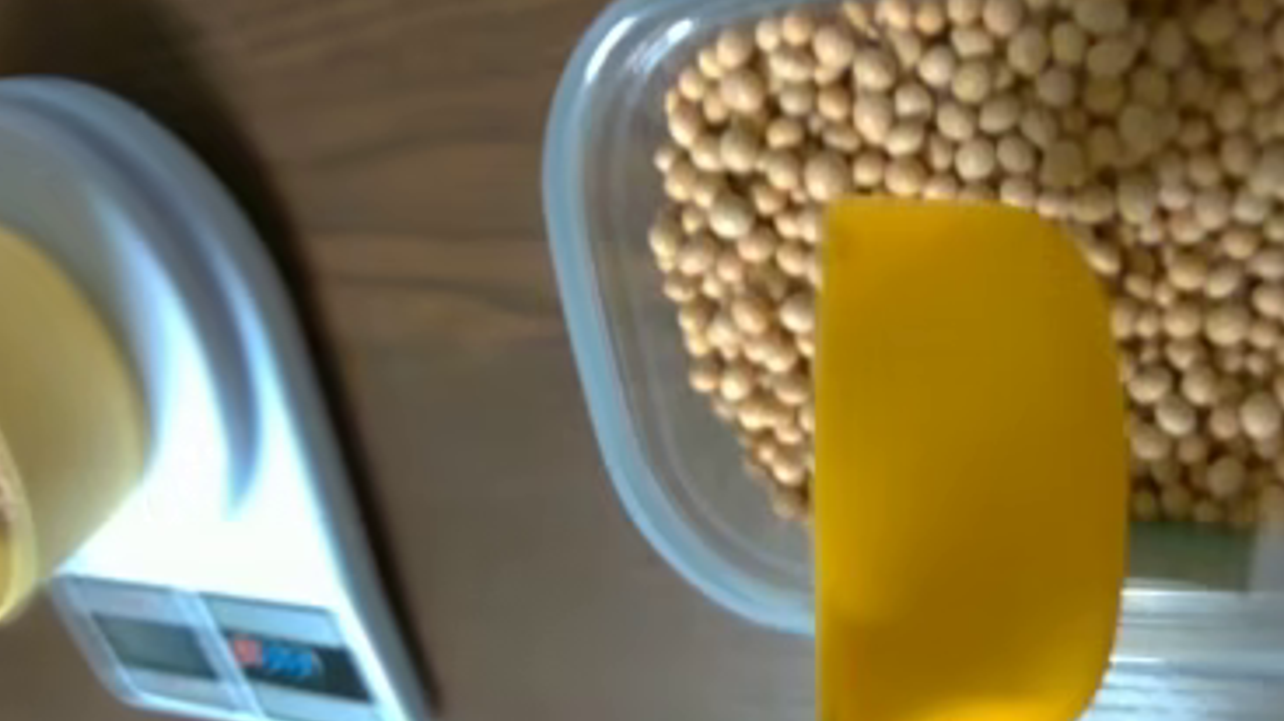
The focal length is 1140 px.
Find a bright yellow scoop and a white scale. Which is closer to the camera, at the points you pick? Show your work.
Bright yellow scoop: at (967, 358), depth ~ 10.5 cm
White scale: at (222, 600), depth ~ 37.0 cm
Comparison: 10.5 < 37.0
Answer: bright yellow scoop
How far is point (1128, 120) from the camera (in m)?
0.169
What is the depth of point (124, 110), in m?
0.309
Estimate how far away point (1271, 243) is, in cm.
16.8
